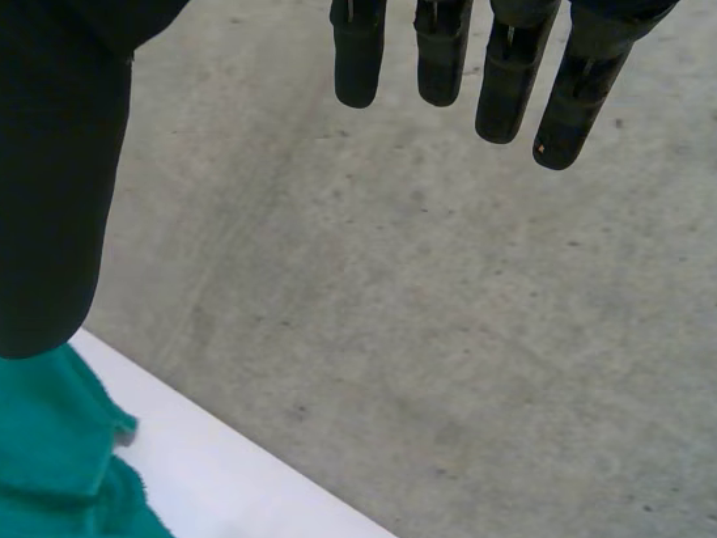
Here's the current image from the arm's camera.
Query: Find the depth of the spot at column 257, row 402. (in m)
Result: The camera is 0.705 m from the spot at column 257, row 402.
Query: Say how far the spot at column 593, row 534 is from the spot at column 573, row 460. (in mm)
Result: ~98 mm
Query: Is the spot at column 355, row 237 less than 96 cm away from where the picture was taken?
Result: yes
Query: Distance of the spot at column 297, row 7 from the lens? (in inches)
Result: 26.9 in from the camera.
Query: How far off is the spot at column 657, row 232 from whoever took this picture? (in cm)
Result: Estimated at 62.8 cm.
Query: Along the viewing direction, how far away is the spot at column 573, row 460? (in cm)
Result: Roughly 65.0 cm from the viewpoint.
